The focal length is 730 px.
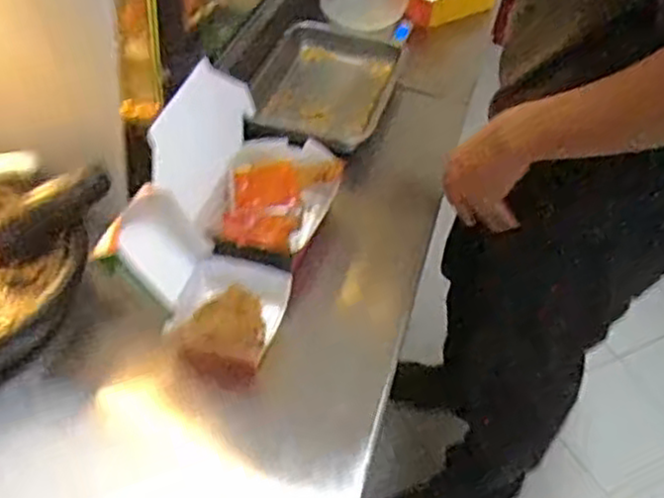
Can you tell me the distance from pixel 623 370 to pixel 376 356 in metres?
0.998

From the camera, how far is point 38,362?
2.527 ft

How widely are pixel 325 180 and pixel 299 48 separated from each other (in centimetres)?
34.2

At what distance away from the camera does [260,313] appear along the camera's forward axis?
0.829 metres

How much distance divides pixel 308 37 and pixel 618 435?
48.53 inches

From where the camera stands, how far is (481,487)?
1.529m

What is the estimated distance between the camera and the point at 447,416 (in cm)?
157.6

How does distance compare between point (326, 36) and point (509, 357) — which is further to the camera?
point (509, 357)

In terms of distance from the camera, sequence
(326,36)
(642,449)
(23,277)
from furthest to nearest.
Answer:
(642,449)
(326,36)
(23,277)

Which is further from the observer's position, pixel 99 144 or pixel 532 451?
pixel 532 451

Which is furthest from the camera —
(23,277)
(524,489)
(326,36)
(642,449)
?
(642,449)

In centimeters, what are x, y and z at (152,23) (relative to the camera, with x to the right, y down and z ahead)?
(-19.7, -24.8, 80.7)

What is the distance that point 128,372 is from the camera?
2.765ft

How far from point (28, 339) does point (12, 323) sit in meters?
0.024

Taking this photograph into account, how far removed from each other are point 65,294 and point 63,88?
11.00 inches

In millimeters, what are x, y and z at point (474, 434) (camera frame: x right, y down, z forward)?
(302, 392, 1557)

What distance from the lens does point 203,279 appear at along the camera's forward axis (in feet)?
2.754

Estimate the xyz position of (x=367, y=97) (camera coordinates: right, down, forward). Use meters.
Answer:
(0.055, -0.236, 1.151)

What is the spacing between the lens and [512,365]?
1.534 meters

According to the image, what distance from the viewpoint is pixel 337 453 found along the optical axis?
1.024m

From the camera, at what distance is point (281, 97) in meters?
1.135

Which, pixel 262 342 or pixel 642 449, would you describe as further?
pixel 642 449

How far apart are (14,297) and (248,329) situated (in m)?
0.252
